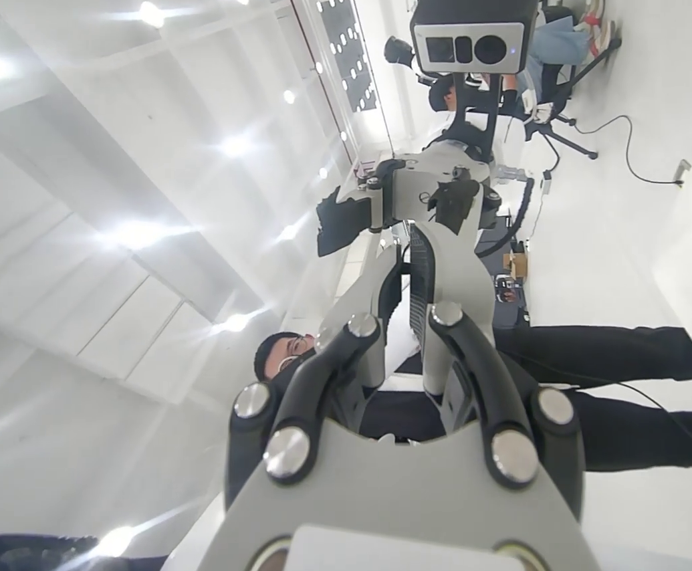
Of pixel (388, 218) and pixel (444, 32), which sits deeper in the scene?
pixel (388, 218)
how far is it pixel (126, 14) to pixel (612, 220)
Answer in centimetres. Leave out the unit.
574
delta depth pixel (228, 277) vs pixel (612, 220)? Answer in centimetres. Leave out the unit.
382
the depth at pixel (126, 14)? Answer in centimetres. Leave out the unit.
382
At what distance from the camera does pixel (162, 190) appear? Answer in centimetres. Leave out the unit.
434
What's the depth to pixel (122, 146)? Answer in centimetres. Leave out the unit.
398
Pixel (228, 277) to pixel (388, 218), how far? Answer in centimetres. Leave out the unit.
550
